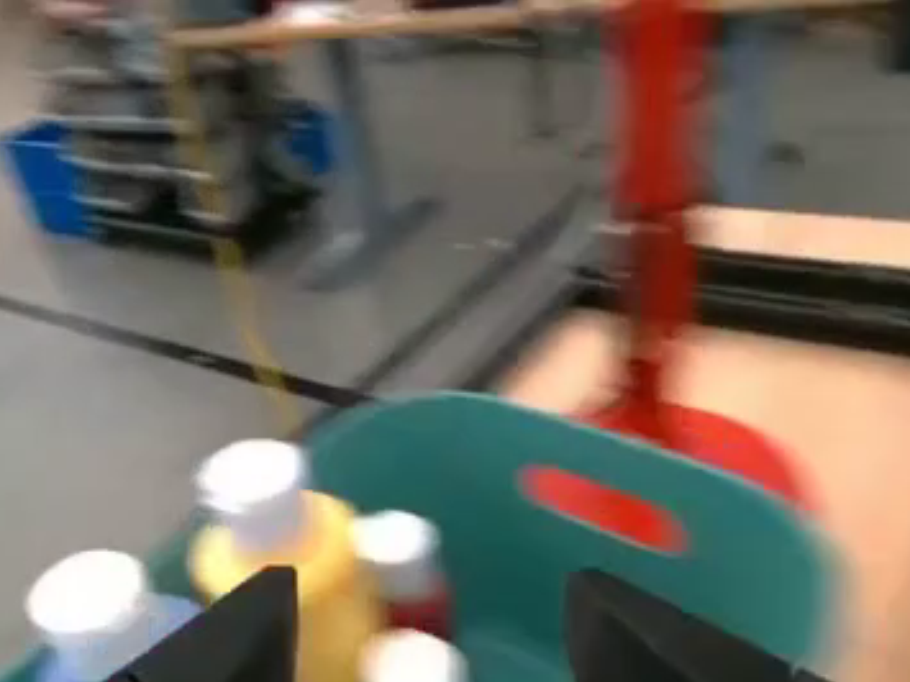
> Quick check: the white cap at <255, 473> wider than 10 mm? Answer yes or no.
Yes
